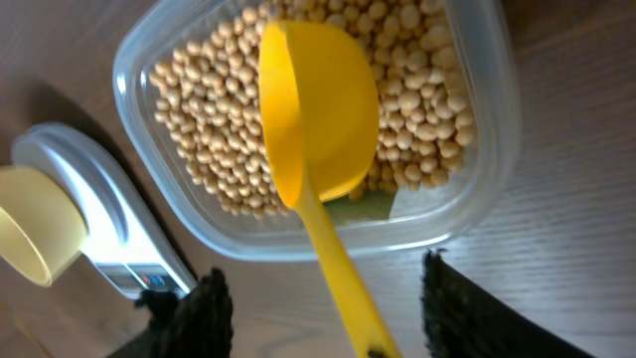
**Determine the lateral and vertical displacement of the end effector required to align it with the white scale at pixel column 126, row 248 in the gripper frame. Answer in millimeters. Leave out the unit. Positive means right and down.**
(-195, 132)

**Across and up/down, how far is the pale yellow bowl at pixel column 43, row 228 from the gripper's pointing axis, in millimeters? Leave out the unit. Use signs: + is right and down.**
(-228, 78)

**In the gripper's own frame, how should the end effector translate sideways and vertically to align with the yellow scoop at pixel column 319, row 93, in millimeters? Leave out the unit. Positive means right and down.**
(1, -52)

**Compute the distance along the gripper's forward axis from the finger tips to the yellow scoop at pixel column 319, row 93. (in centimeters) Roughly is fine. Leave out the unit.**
3

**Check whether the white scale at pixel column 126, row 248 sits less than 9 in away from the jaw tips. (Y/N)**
N

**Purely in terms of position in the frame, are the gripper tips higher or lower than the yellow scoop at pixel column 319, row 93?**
lower

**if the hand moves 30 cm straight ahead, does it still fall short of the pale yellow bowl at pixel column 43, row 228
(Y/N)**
N

